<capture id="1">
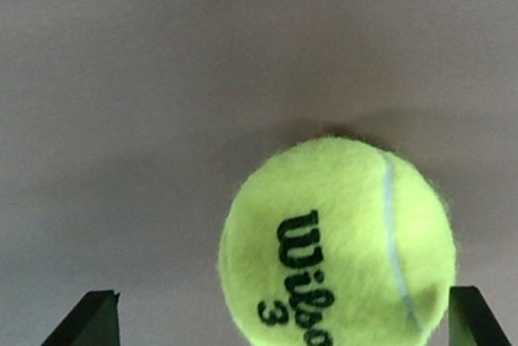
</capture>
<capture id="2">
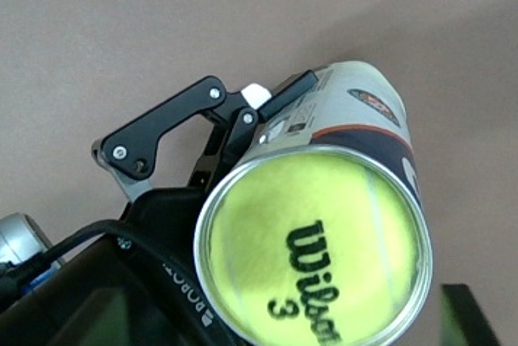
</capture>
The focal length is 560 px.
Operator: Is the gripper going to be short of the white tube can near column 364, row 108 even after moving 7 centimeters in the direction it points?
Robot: no
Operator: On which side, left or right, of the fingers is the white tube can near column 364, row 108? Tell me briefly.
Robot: My answer: right.
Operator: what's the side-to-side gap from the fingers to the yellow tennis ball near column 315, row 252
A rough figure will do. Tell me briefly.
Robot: From here, 1 centimeter to the right.
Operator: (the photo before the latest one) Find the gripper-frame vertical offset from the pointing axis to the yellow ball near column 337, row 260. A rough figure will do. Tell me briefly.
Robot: 2 centimeters up relative to the gripper axis.
